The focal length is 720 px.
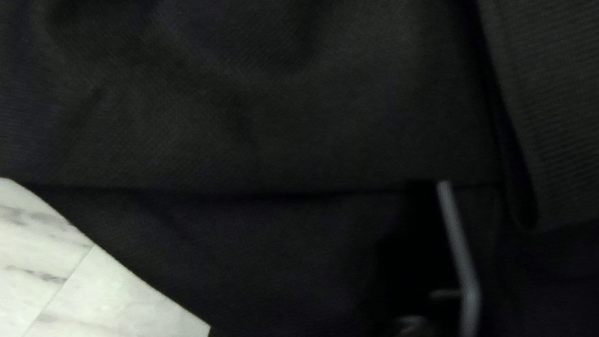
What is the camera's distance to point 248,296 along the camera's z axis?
0.166m

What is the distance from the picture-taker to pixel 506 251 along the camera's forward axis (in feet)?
0.602

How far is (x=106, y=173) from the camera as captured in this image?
147 millimetres

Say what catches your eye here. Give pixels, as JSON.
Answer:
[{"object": "ribbed band", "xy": [575, 28]}]

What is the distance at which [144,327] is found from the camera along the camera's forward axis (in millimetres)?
204

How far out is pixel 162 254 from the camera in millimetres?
164

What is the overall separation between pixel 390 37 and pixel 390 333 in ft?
0.206

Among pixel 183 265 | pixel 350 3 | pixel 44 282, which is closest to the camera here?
pixel 350 3

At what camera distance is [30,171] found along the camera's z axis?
144 mm

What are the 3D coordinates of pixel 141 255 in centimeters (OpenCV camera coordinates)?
(-3.5, 2.0, 16.4)

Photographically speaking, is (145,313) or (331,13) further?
(145,313)

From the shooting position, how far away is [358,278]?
16.5 cm

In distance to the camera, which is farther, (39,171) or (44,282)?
(44,282)

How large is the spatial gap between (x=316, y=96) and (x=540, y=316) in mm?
99

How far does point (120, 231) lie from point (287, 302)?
0.134ft

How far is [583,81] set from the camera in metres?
0.135

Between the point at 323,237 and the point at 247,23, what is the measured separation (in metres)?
0.051

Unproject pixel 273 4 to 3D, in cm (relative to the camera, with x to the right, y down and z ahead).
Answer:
(-0.5, -3.1, 13.8)
